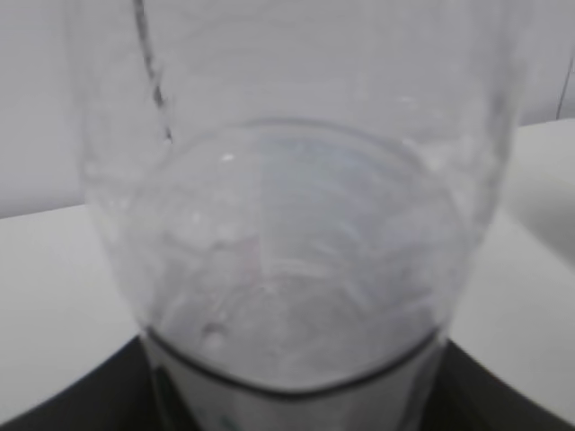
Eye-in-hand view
[request] the depth at the point at 521,200 (cm)? Tell me briefly.
[reply] About 32.3 cm from the camera.
[request] For the log: distance between the point at 564,240 and the point at 521,200 (cm)? Tell me briefly.
[reply] 4.8 cm or so.
[request] Has the point at 16,223 got more than 80 cm of space between it and the camera? Reply YES or NO.
[reply] NO
[request] Camera-to-point at 48,359 range (cm)? Tell me briefly.
[reply] About 22.9 cm.
[request] Depth-wise, the point at 567,186 or the point at 564,240: which comes first? Tell me briefly.
[reply] Going with the point at 564,240.
[request] Give an estimate of the distance between the point at 567,186 and the point at 16,223. I need it in cm. Tell me briefly.
[reply] About 41.9 cm apart.
